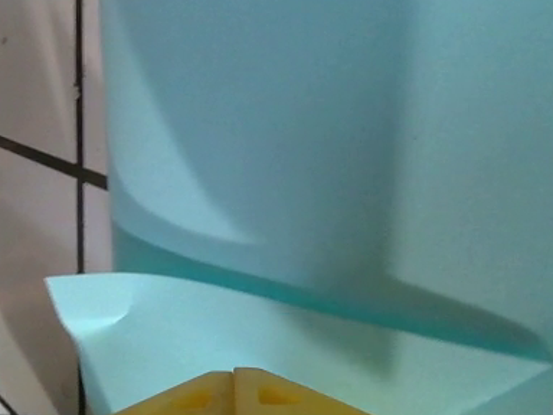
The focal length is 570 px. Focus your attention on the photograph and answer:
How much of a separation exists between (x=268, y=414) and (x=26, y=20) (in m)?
0.127

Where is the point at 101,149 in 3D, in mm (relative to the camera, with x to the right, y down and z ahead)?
(-43, -14, 135)

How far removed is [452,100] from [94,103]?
8.8cm

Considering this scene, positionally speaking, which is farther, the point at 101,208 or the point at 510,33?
the point at 101,208

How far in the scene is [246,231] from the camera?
0.108 metres

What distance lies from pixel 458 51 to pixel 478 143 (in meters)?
0.012

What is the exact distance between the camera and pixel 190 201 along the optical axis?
0.117 meters

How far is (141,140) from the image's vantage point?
124 mm

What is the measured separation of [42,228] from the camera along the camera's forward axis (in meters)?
0.162

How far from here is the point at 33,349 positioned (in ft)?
0.589

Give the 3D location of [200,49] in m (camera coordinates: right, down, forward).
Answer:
(-0.015, -0.030, 0.107)

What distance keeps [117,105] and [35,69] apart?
4.1 centimetres

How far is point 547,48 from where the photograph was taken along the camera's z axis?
0.070 m

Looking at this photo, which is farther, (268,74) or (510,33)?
(268,74)

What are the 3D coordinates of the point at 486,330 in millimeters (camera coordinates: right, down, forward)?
(28, 17, 81)

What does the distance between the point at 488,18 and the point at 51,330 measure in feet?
0.486

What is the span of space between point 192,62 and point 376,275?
54 mm

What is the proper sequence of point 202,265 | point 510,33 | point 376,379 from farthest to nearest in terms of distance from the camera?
point 202,265 > point 376,379 > point 510,33

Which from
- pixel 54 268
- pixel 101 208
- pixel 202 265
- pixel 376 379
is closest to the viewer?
pixel 376 379

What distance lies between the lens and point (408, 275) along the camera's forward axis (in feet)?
0.288

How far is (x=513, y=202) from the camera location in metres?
0.076

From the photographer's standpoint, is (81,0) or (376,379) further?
(81,0)

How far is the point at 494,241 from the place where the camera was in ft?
0.257
